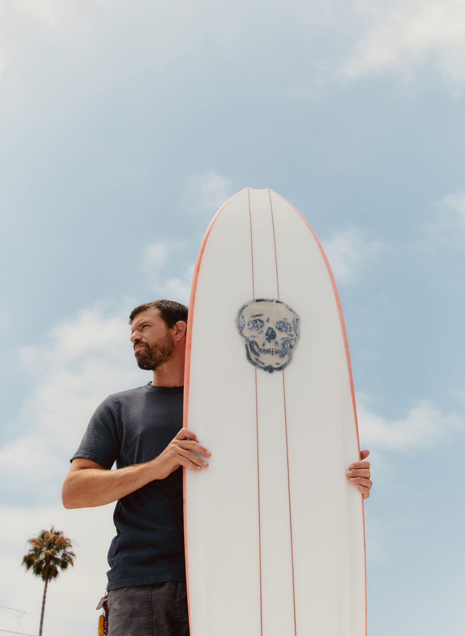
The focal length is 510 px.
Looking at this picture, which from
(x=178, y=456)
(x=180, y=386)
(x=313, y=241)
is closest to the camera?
(x=178, y=456)

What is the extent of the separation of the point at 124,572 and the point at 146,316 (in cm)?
109

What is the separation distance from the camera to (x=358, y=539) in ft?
6.73

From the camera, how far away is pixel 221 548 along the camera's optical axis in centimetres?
191

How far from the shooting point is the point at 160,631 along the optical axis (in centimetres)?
171

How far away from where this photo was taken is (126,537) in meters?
1.85

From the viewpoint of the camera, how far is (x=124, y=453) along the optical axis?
2.02 metres

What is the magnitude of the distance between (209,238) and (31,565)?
71.0 feet

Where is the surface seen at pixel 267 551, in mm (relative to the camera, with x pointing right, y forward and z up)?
(132, 1933, -879)

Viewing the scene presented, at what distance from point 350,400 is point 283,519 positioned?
59 cm

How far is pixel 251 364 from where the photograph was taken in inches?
87.4

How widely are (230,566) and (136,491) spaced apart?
0.45 metres

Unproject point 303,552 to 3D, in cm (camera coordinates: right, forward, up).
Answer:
(27, 196, -89)

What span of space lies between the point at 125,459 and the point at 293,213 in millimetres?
1547

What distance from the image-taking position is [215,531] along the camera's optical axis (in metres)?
1.92

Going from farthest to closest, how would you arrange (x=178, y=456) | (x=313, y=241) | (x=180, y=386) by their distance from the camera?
(x=313, y=241) → (x=180, y=386) → (x=178, y=456)

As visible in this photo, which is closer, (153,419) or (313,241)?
(153,419)

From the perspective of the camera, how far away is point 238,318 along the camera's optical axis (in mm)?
2307

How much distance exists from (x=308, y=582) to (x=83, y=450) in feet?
3.24

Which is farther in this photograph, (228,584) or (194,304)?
(194,304)

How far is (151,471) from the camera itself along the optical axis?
1803 mm

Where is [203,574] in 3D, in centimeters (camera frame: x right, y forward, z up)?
(-11, 183, -91)

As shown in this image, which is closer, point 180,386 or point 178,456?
point 178,456
